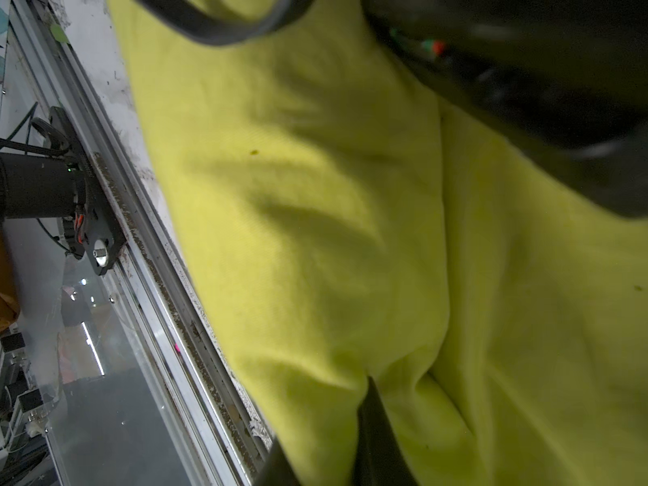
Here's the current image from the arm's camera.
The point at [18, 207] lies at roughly 28 centimeters from the camera.
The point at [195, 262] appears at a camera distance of 7 centimeters.
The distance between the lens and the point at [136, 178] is 26 centimeters.
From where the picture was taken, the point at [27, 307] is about 51 centimeters away.
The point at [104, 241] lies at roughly 29 centimeters from the camera.
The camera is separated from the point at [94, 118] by 28 centimeters.
